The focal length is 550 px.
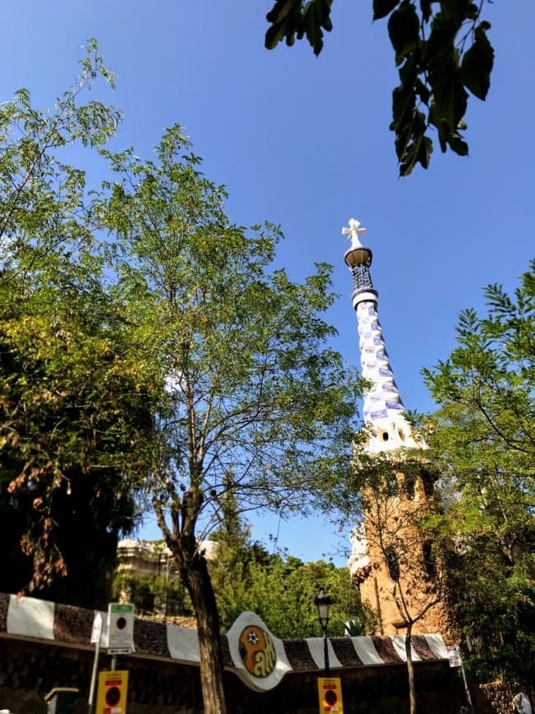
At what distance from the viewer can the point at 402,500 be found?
15.8 metres

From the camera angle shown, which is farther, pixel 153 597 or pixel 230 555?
pixel 153 597

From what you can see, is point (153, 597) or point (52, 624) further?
point (153, 597)

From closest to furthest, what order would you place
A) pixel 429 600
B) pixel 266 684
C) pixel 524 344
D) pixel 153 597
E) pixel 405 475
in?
pixel 524 344
pixel 266 684
pixel 405 475
pixel 429 600
pixel 153 597

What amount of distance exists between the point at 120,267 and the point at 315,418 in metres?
4.36

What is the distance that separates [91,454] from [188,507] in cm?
169

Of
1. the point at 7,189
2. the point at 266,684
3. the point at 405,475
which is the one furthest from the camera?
the point at 405,475

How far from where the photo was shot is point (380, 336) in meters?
25.2

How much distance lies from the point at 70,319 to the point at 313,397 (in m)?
4.34

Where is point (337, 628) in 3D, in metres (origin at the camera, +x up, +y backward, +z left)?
(-9.56, -19.52, -2.47)

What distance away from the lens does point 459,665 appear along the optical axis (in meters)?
14.5

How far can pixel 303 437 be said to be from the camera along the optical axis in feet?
31.9

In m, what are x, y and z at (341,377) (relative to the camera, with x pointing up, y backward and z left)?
(-0.39, -10.62, -1.42)

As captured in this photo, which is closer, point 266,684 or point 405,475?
point 266,684

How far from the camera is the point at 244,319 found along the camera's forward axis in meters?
9.77

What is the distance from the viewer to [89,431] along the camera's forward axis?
8703 mm

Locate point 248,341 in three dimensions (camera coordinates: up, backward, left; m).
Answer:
(0.26, -9.64, 0.34)

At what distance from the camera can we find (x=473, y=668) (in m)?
14.4

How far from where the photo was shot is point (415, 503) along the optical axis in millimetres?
16531

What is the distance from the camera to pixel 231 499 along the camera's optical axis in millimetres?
9633

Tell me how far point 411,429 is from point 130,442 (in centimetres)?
1481

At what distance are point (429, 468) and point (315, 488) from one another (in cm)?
508

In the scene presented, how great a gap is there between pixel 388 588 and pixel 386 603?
2.10 feet
